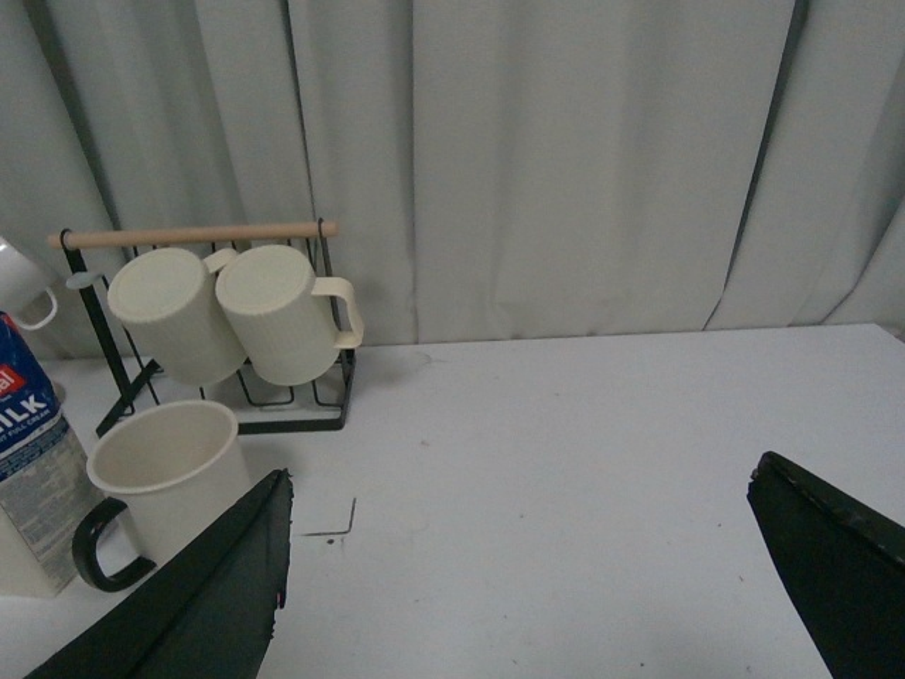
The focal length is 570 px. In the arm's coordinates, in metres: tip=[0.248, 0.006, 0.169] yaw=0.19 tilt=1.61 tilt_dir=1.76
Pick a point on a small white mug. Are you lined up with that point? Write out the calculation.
Small white mug: at (161, 297)
Where the gripper would land if it went straight down: below the picture
Gap right in the picture ≈ -0.233 m
Gap up in the picture ≈ 0.312 m
Picture right, in the arm's axes = (cos(yaw), sin(yaw)) = (cos(0.19), sin(0.19)) = (0.982, 0.189)
Picture up, in the arm's axes = (-sin(yaw), cos(yaw)) = (-0.189, 0.982)
Move = gap right * picture right + gap up * picture up = -0.233 * (0.982, 0.189) + 0.312 * (-0.189, 0.982) = (-0.288, 0.262) m
Goal = tip + move = (0.248, 0.006) + (-0.288, 0.262) = (-0.040, 0.268) m
Distance to move = sqrt((-0.288)^2 + 0.262^2) = 0.389 m
Lined up (within 0.02 m)? 0.389 >= 0.02, so no
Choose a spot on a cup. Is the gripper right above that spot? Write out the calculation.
Cup: at (167, 466)
Where the gripper would land if it went straight down: below the picture
Gap right in the picture ≈ -0.232 m
Gap up in the picture ≈ 0.253 m
Picture right, in the arm's axes = (cos(yaw), sin(yaw)) = (cos(0.19), sin(0.19)) = (0.982, 0.189)
Picture up, in the arm's axes = (-sin(yaw), cos(yaw)) = (-0.189, 0.982)
Move = gap right * picture right + gap up * picture up = -0.232 * (0.982, 0.189) + 0.253 * (-0.189, 0.982) = (-0.276, 0.205) m
Goal = tip + move = (0.248, 0.006) + (-0.276, 0.205) = (-0.028, 0.211) m
Distance to move = sqrt((-0.276)^2 + 0.205^2) = 0.344 m
Lined up (within 0.02 m)? 0.344 >= 0.02, so no
